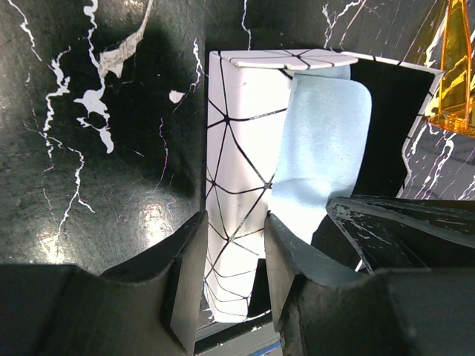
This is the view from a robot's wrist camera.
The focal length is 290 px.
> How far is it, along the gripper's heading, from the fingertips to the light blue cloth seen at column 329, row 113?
1.1 inches.
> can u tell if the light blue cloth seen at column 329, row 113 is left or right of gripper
Right.
